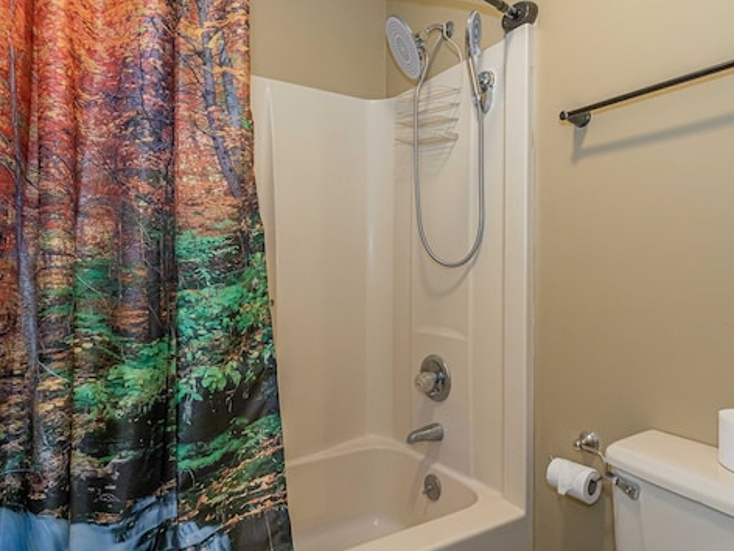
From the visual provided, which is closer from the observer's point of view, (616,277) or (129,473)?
(129,473)

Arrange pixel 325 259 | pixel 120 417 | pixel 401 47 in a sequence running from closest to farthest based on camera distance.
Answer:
pixel 120 417, pixel 401 47, pixel 325 259

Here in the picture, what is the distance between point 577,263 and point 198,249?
967mm

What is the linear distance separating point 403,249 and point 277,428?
1.08 m

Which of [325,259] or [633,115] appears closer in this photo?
[633,115]

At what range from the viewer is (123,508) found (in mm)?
888

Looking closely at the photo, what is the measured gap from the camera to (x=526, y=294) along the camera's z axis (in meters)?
1.39

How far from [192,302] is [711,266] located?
1084mm

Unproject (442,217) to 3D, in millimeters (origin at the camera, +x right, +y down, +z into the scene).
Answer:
(276, -214, 1719)

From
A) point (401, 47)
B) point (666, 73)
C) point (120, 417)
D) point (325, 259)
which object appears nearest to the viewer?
point (120, 417)

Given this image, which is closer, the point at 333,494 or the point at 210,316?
the point at 210,316

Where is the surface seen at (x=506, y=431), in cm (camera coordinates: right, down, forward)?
(43, 48, 144)

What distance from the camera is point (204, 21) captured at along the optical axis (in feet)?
3.28

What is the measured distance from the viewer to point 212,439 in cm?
94

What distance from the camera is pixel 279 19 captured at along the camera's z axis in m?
1.79

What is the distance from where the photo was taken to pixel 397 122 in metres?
1.95

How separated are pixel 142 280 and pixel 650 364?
1.15m

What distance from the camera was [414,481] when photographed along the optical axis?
1771mm

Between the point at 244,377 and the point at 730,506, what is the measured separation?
93cm

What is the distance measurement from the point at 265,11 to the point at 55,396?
1.51m

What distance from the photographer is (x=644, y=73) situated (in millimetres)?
1118

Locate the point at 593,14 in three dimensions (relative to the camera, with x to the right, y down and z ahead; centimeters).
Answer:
(58, -67, 122)

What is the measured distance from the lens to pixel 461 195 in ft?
5.35
